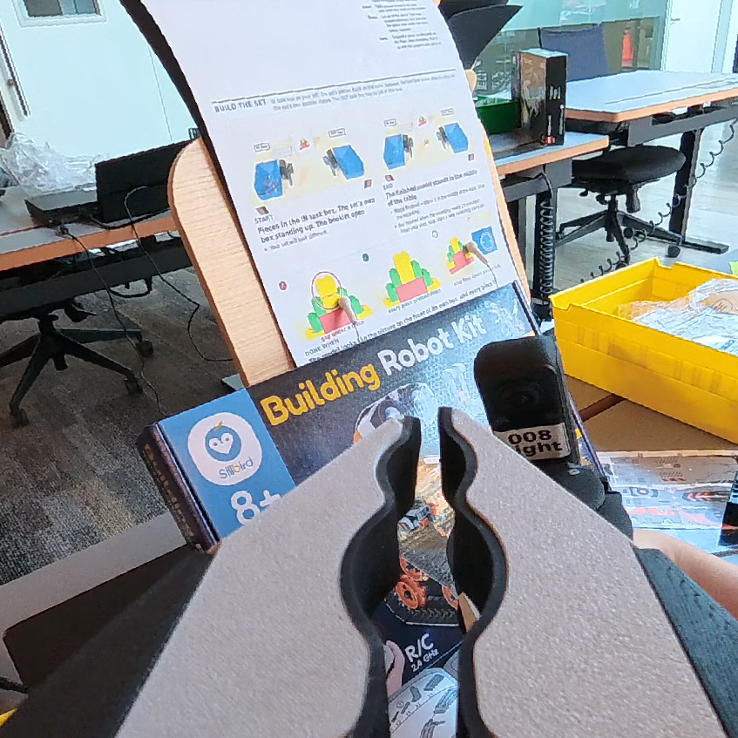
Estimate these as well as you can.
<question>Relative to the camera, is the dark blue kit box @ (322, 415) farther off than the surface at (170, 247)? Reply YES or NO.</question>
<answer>NO</answer>
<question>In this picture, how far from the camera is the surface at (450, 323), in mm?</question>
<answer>I'd say 548 millimeters.</answer>
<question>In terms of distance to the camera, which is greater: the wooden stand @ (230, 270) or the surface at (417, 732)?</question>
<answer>The wooden stand @ (230, 270) is the farther one.</answer>
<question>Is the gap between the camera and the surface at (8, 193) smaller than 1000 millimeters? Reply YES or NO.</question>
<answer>NO</answer>
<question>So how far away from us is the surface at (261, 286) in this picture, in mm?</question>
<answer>The surface at (261, 286) sits about 552 millimeters away.</answer>
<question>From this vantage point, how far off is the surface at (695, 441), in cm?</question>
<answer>Around 72.7 centimeters.</answer>
